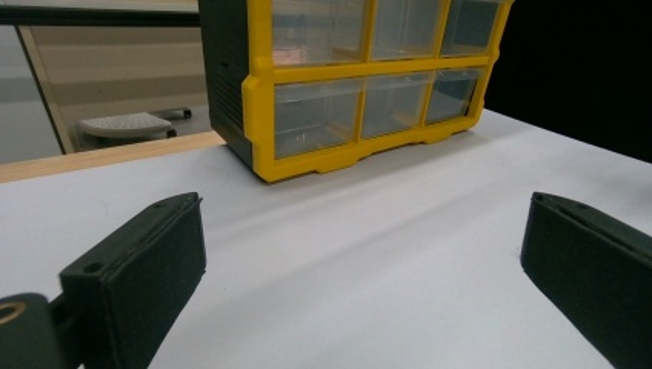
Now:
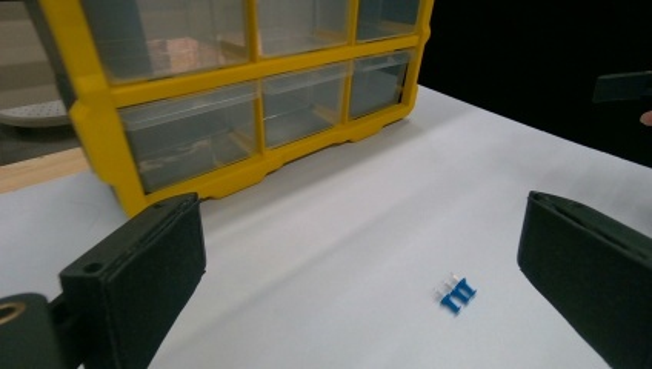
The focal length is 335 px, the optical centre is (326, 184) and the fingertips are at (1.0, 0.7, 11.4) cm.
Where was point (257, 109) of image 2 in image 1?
[360, 102]
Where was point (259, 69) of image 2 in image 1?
[367, 69]
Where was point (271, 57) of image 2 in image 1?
[377, 60]
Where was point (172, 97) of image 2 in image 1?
[308, 82]
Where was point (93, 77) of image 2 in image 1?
[265, 58]
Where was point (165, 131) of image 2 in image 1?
[288, 114]
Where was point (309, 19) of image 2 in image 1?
[398, 39]
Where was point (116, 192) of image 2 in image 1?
[248, 158]
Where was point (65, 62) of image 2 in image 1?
[249, 45]
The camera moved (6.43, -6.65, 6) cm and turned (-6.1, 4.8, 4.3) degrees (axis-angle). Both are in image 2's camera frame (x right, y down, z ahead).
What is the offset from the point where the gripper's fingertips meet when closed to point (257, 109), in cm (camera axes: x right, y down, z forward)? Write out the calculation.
In image 1: (360, 102)
Lens distortion: small
Corrected for the turn = (360, 102) rotated by (6.1, -4.8, -4.3) degrees = (325, 62)
Parallax in x = 325 − 257 = 68 px
Pixels from centre = 325 − 326 = -1 px
Depth = (focal length × move right − pixels from centre × move ahead) ÷ parallax = (335 × 6.43 − (-1) × 6) ÷ 68 = (2154.05 − (-6)) ÷ 68 = 2160.05 ÷ 68 = 31.8 cm
Right of the camera = (x − centre x) × depth ÷ focal length = (257 − 326) × 31.8 ÷ 335 = -6.5 cm
Down from the camera = (y − centre y) × depth ÷ focal length = (109 − 184) × 31.8 ÷ 335 = -7.1 cm
From the fingertips = (right, down, depth) − fingertips = (-6.5, -7.1, 31.8) − (1.0, 0.7, 11.4) = (-7.5, -7.8, 20.4) cm
Between the fingers? no
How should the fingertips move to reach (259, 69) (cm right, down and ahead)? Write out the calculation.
In image 1: (367, 69)
Lens distortion: small
Corrected for the turn = (367, 69) rotated by (6.1, -4.8, -4.3) degrees = (329, 26)
Parallax in x = 329 − 259 = 70 px
Pixels from centre = 329 − 326 = 3 px
Depth = (focal length × move right − pixels from centre × move ahead) ÷ parallax = (335 × 6.43 − 3 × 6) ÷ 70 = (2154.05 − 18) ÷ 70 = 2136.05 ÷ 70 = 30.5 cm
Right of the camera = (x − centre x) × depth ÷ focal length = (259 − 326) × 30.5 ÷ 335 = -6.1 cm
Down from the camera = (y − centre y) × depth ÷ focal length = (69 − 184) × 30.5 ÷ 335 = -10.5 cm
From the fingertips = (right, down, depth) − fingertips = (-6.1, -10.5, 30.5) − (1.0, 0.7, 11.4) = (-7.1, -11.2, 19.1) cm
Between the fingers? no
